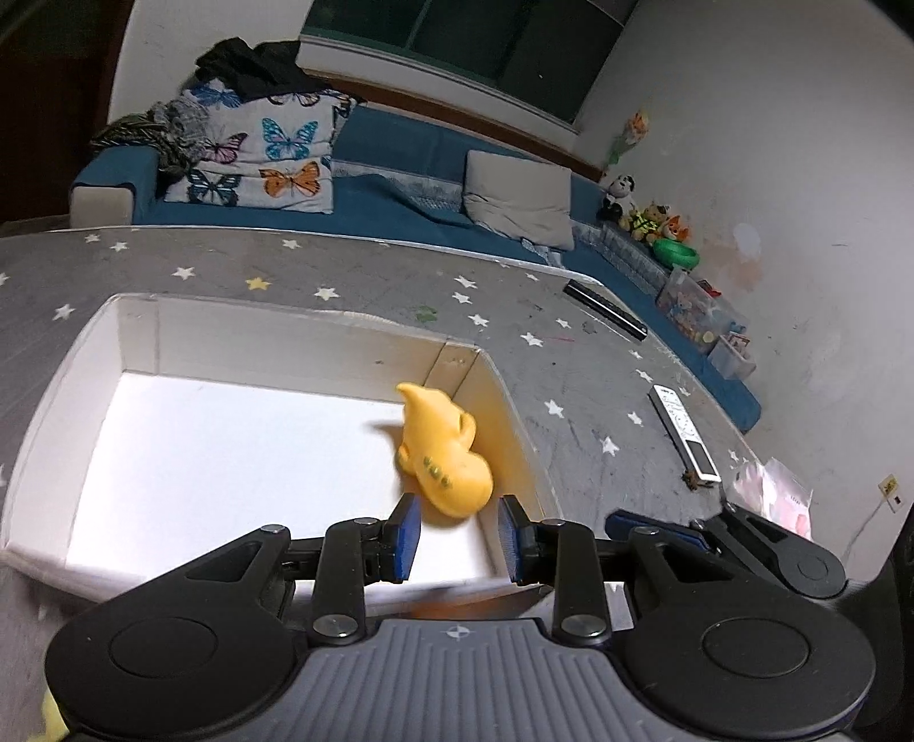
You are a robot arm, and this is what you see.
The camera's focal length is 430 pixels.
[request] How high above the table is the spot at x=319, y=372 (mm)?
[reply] 24 mm
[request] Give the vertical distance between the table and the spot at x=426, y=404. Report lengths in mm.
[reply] 45 mm
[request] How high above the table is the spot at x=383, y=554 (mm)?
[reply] 136 mm
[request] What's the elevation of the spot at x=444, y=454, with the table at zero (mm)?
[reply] 45 mm
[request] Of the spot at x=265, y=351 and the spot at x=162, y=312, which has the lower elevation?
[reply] The spot at x=265, y=351
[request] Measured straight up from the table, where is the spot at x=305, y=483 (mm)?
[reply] 0 mm
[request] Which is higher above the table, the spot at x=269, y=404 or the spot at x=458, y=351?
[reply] The spot at x=458, y=351
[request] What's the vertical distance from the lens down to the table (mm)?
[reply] 235 mm
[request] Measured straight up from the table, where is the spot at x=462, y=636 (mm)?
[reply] 174 mm
